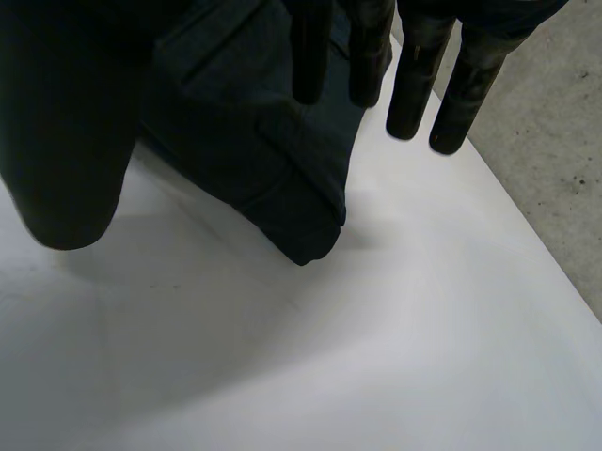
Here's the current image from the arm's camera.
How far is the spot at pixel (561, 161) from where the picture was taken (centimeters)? 48.2 cm
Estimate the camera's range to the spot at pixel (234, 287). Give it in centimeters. 13.7 cm
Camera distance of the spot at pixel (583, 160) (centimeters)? 46.5 cm
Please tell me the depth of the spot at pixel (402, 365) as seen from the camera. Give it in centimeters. 16.9 cm
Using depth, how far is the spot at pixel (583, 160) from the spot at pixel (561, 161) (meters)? 0.024 m
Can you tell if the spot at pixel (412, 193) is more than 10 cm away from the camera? yep
